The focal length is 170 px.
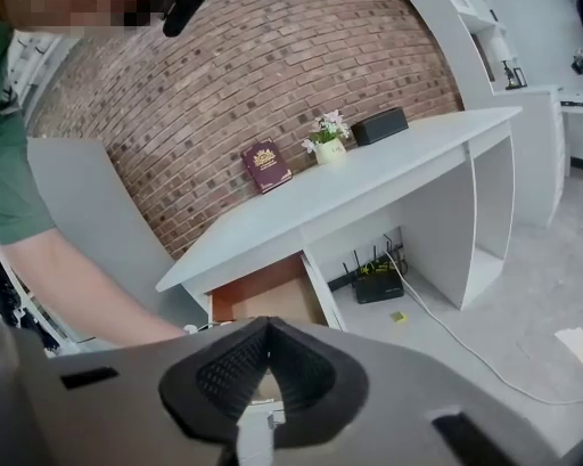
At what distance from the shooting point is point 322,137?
0.649m

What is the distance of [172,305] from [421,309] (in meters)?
1.213

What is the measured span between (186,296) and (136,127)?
3.243ft

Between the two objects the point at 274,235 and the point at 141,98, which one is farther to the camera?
the point at 141,98

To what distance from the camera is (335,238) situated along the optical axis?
917 millimetres

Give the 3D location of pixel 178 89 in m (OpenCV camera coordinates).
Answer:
(-0.542, -0.729, 0.592)

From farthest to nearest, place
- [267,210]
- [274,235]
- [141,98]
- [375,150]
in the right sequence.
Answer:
[141,98], [375,150], [267,210], [274,235]

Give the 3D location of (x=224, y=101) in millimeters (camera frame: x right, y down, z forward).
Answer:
(-302, -633, 663)

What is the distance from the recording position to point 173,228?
85.0cm

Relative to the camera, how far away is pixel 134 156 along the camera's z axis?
26.28 inches

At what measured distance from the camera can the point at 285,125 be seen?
29.49 inches

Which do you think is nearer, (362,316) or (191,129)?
(191,129)

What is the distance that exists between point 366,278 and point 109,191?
1.460 m

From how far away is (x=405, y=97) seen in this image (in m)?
0.749

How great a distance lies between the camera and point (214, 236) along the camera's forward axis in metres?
0.486

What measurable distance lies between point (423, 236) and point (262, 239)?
32.05 inches

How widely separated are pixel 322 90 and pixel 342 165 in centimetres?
52.8

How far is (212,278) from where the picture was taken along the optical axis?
0.366 m

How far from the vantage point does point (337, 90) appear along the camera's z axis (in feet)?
2.334

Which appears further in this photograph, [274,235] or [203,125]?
[203,125]

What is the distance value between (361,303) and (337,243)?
0.360 meters

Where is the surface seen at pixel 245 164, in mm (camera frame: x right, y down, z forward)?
(-204, -312, 728)

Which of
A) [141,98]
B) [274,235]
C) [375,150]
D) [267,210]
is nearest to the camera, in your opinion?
[274,235]
